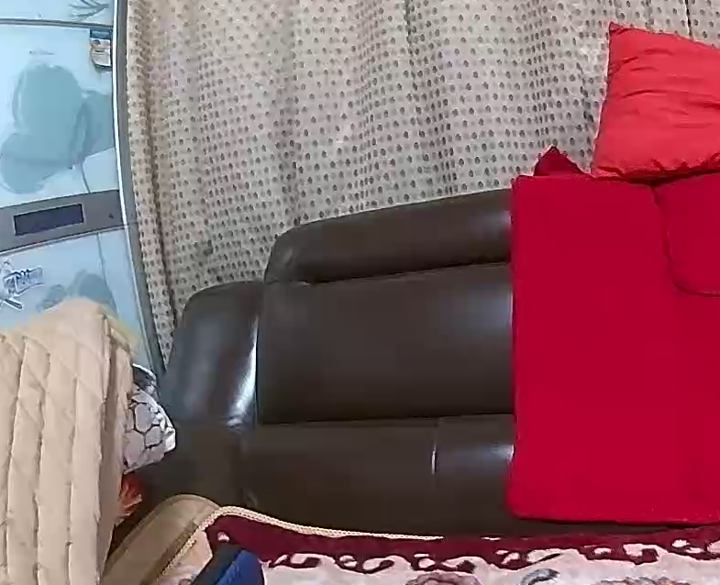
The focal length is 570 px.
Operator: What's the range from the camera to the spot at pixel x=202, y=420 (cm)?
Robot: Around 97.4 centimeters.
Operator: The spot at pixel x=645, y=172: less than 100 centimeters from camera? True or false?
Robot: true
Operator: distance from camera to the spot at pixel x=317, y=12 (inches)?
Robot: Its depth is about 41.5 inches.
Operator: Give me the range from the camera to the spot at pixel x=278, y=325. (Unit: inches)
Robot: It's roughly 37.7 inches from the lens.
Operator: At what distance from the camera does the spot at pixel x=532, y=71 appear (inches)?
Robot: Approximately 37.7 inches.
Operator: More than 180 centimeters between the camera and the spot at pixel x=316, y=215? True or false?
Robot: false
